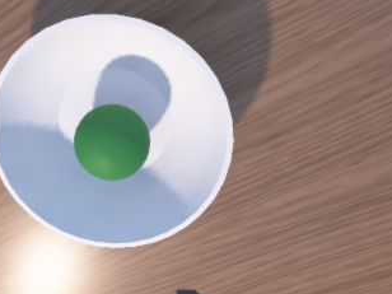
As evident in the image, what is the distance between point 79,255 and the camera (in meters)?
0.26

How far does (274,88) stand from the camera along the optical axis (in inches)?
8.93

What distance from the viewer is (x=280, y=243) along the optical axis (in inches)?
10.47

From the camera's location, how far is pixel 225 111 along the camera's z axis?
0.19m

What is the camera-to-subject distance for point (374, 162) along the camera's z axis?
24.8 centimetres

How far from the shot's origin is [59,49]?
0.19 m
